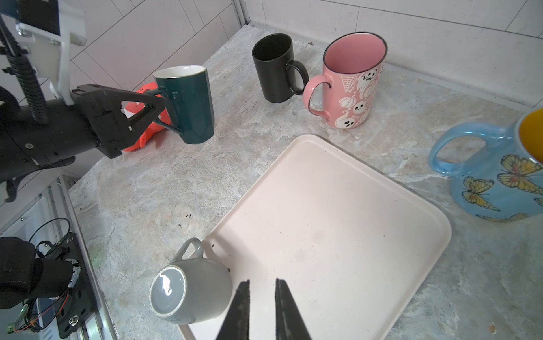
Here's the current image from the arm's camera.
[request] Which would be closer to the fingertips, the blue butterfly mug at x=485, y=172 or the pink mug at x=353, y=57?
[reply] My pick is the blue butterfly mug.
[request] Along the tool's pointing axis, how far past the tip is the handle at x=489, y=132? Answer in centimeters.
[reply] 15 cm ahead.
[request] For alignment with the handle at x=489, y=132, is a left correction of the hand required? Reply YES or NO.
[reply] NO.
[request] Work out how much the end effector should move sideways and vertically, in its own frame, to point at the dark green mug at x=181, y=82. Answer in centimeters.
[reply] It's 12 cm to the left and 8 cm up.
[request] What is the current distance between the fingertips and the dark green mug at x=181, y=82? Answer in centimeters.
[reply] Distance is 28 cm.
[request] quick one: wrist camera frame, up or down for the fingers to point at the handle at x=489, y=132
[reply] Move the hand up.
